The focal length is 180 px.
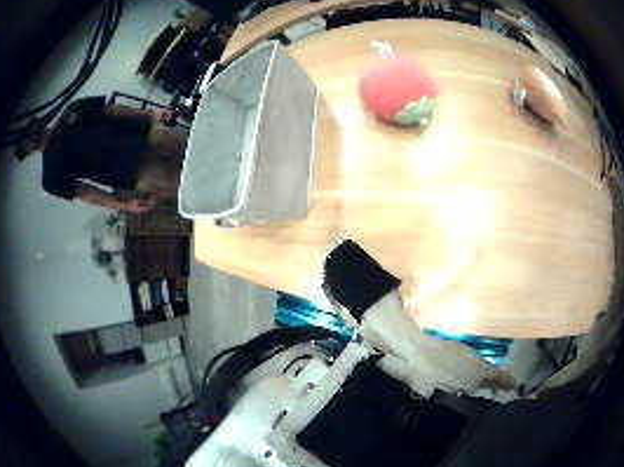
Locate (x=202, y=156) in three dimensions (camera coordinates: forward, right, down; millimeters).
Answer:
(348, -252, -183)

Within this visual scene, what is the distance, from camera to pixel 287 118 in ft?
0.871

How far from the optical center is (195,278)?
196.9cm

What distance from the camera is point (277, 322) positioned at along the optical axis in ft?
1.514

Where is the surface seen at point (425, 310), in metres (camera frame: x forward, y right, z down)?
(0.242, 0.188, 0.125)

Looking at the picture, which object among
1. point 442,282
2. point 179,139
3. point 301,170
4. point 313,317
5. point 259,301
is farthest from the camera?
point 259,301

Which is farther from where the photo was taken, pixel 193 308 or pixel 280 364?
pixel 193 308

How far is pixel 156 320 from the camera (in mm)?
1704

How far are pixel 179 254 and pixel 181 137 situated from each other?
5.816 ft

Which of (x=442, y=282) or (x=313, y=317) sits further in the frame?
(x=313, y=317)

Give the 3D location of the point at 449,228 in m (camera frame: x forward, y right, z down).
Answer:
(0.233, 0.214, -0.009)

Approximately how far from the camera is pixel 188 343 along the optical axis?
7.165 feet

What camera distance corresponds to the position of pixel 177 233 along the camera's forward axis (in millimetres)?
1843

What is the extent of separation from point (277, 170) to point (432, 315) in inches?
13.48

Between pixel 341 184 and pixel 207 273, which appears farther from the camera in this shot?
pixel 207 273

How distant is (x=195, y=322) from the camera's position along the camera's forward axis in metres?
2.008

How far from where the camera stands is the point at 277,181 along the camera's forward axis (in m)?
0.266

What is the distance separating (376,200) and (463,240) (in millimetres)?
157

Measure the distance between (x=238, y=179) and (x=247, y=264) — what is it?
0.227m

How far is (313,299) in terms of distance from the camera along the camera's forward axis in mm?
340

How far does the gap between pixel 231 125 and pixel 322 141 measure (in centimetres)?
26.3

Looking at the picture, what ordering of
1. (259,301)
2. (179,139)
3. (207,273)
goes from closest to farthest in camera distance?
(179,139), (259,301), (207,273)

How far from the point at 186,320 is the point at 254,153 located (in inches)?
120.91
